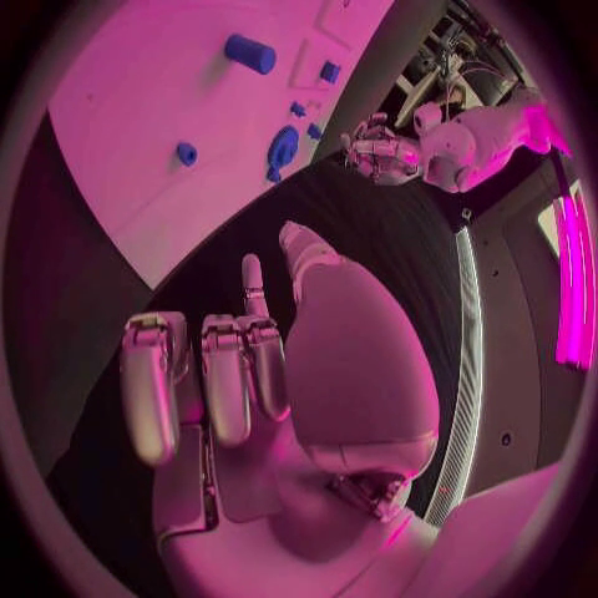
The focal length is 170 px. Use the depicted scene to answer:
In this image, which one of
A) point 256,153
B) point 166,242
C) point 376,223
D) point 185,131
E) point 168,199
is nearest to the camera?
point 185,131

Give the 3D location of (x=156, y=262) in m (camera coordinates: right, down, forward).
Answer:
(-0.162, -0.034, 0.156)

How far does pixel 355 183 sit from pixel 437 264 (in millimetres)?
952

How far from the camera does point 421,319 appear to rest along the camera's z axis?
0.89m

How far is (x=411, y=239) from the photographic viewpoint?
42.85 inches

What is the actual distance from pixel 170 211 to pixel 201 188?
0.04m

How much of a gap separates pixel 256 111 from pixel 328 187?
875 mm

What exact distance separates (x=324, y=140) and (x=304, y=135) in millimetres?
110

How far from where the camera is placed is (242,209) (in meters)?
0.26

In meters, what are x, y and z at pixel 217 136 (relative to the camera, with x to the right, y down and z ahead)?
(-0.071, -0.119, 0.117)

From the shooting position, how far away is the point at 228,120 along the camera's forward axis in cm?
11.3

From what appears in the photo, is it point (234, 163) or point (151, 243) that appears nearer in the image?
point (151, 243)

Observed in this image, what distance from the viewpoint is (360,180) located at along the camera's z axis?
1.06m

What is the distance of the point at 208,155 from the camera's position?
12.5 centimetres

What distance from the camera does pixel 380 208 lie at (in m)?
1.04

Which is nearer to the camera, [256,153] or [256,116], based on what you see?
[256,116]

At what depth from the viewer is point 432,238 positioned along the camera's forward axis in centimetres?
127.2

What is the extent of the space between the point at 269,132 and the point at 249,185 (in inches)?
2.87

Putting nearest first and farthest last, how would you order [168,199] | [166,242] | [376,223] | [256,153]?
[168,199]
[166,242]
[256,153]
[376,223]

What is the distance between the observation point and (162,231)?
0.447 ft

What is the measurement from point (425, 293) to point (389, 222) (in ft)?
1.57

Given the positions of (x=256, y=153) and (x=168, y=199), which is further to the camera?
(x=256, y=153)

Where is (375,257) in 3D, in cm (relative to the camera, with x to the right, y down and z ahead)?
(45.5, -18.4, 86.7)
